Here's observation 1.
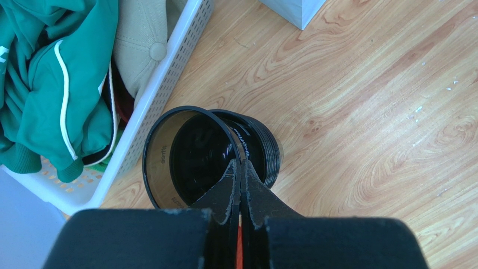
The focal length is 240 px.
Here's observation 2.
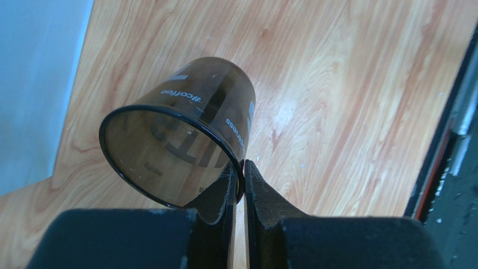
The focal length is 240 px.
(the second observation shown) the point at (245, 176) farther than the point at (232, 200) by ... 1.1 inches
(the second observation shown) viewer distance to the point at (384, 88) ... 11.6 inches
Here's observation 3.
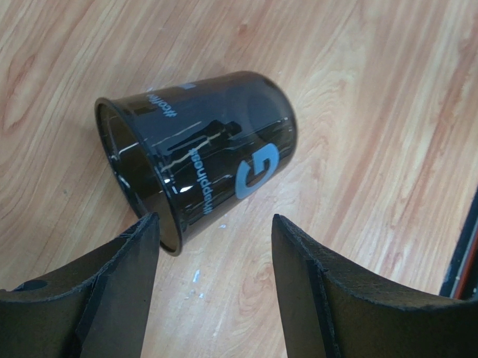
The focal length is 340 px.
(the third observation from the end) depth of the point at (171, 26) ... 9.8 inches
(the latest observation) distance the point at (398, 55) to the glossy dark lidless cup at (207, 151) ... 9.0 inches
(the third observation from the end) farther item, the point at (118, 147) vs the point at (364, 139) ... the point at (364, 139)
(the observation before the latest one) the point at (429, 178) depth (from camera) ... 12.6 inches
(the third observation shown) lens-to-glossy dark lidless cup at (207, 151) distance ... 5.9 inches
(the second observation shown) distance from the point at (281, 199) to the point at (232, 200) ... 0.7 inches
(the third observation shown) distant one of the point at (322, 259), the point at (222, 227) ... the point at (222, 227)
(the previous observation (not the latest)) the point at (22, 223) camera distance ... 8.1 inches
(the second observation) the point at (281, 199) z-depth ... 3.4 inches
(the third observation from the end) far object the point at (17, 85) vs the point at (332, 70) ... the point at (332, 70)
